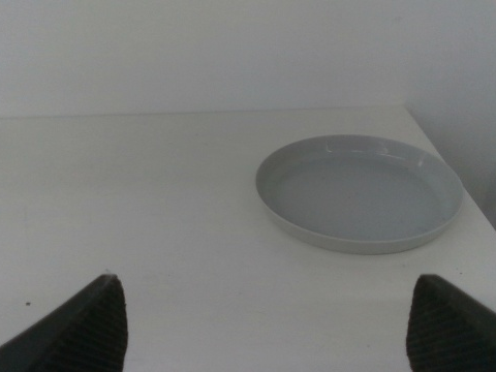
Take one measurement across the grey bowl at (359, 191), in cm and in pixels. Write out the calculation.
Real size ≈ 17.9 cm
Edges: (255, 180), (460, 209)
Size in the image = sqrt((460 - 255)^2 + (209 - 180)^2) = 207 px
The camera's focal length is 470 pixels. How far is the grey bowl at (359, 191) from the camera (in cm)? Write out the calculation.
Depth = focal length * real size / size in the image = 470 * 17.9 / 207 = 40.6 cm
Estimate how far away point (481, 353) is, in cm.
8.6
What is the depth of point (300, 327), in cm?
31.4
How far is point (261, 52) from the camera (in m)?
0.586
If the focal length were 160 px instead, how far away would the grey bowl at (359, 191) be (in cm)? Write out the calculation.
Depth = focal length * real size / size in the image = 160 * 17.9 / 207 = 13.8 cm
